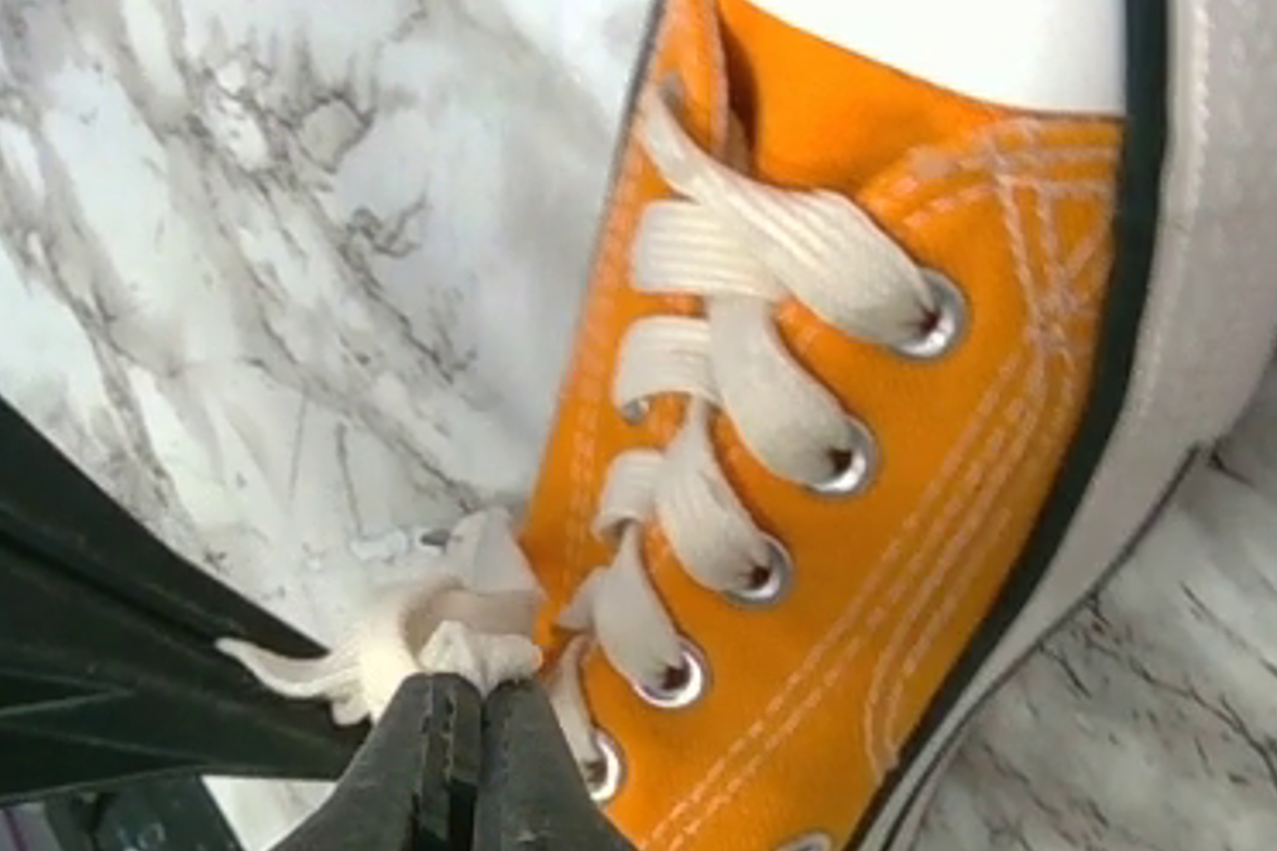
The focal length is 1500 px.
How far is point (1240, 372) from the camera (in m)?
0.154
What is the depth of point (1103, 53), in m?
0.131
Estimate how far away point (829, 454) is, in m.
0.155
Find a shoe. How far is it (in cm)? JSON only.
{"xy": [990, 70], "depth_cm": 13.6}
